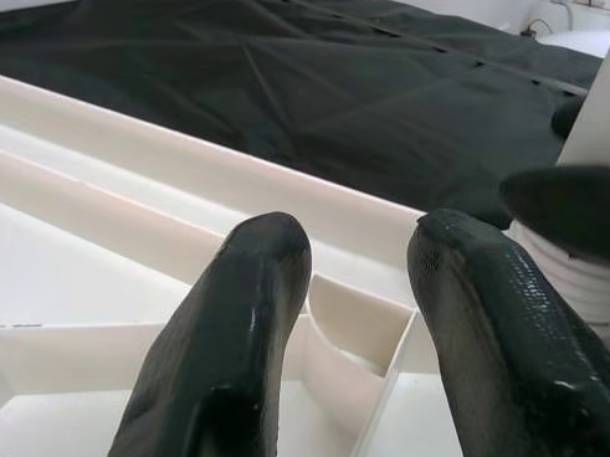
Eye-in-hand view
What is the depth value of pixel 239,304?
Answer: The distance from the camera to pixel 239,304 comes out to 6.7 centimeters.
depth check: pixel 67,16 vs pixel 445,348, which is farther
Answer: Checking pixel 67,16 against pixel 445,348, the farther from the camera turns out to be pixel 67,16.
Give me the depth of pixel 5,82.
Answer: Pixel 5,82 has a depth from the camera of 25.2 centimeters.
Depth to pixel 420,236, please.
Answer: The distance between the lens and pixel 420,236 is 9.3 centimeters.
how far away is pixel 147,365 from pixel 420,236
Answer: Pixel 147,365 lies at a distance from pixel 420,236 of about 5.2 centimeters.
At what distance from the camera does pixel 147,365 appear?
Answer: The depth at pixel 147,365 is 6.7 centimeters.
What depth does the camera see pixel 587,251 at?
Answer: Measured from the camera, pixel 587,251 is 16.5 centimeters away.
